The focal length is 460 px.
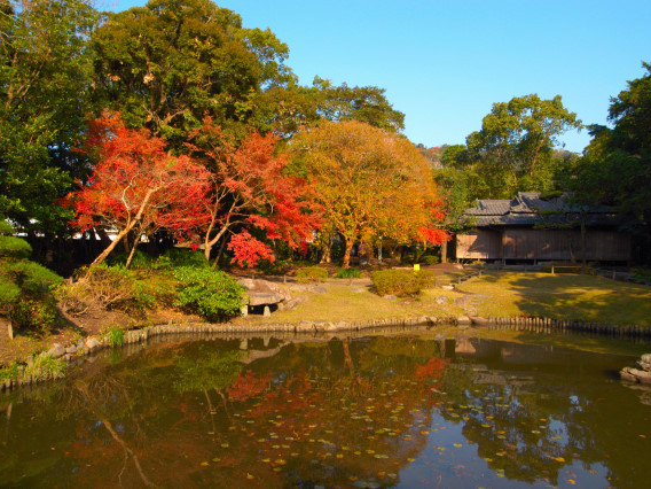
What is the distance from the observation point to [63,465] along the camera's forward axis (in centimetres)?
673

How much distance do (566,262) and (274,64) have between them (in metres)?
23.6

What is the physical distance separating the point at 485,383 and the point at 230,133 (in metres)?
14.9

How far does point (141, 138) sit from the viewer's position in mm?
19275

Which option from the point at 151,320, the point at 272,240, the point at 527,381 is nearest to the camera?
the point at 527,381

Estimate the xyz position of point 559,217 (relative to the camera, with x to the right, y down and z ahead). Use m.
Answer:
(16.36, -1.88, 32.52)

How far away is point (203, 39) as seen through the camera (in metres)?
20.9

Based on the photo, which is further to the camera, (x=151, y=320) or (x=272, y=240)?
(x=272, y=240)

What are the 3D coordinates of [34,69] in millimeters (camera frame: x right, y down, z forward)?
(-9954, -5988, 15873)

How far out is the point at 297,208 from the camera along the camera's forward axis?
22041 mm

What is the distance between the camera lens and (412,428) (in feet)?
27.3

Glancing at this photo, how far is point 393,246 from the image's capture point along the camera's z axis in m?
38.5

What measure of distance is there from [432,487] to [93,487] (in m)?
4.55

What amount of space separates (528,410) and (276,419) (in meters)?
5.14

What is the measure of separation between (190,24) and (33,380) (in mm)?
15847

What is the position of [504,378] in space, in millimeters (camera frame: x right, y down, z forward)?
(4635, 3451, 12031)

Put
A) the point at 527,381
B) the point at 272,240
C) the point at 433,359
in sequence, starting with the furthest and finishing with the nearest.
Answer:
the point at 272,240, the point at 433,359, the point at 527,381

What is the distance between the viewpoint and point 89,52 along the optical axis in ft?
66.6

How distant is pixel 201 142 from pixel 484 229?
22.9 m

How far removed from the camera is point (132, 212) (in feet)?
62.1

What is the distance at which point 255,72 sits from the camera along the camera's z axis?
70.2ft

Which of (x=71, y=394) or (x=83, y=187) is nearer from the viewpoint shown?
(x=71, y=394)

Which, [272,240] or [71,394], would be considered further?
[272,240]
